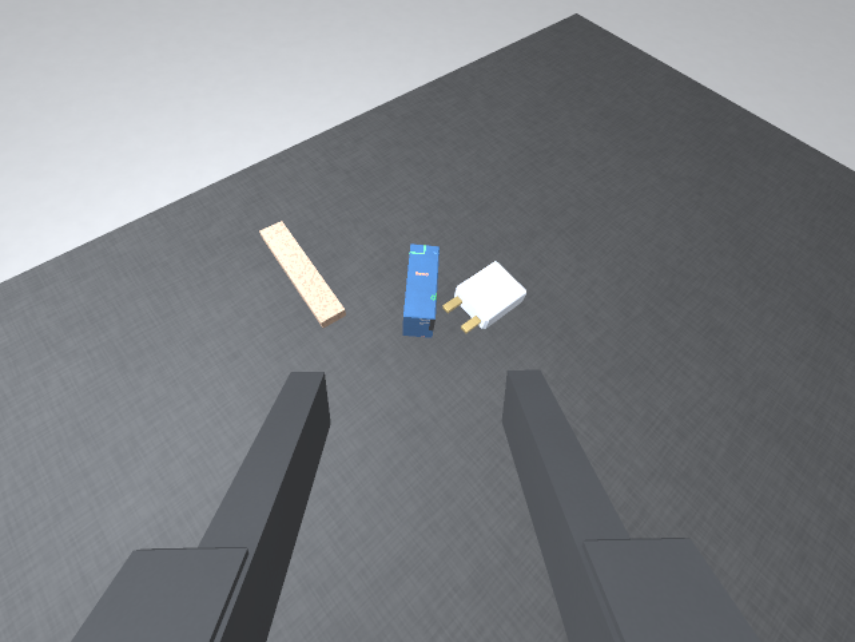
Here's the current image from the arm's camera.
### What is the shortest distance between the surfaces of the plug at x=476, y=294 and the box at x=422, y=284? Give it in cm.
0.7

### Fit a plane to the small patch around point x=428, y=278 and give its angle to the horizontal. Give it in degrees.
0

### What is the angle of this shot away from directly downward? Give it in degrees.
28

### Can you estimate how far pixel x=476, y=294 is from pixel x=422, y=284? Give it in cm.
4.4

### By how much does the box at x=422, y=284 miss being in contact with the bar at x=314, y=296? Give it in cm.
4.5

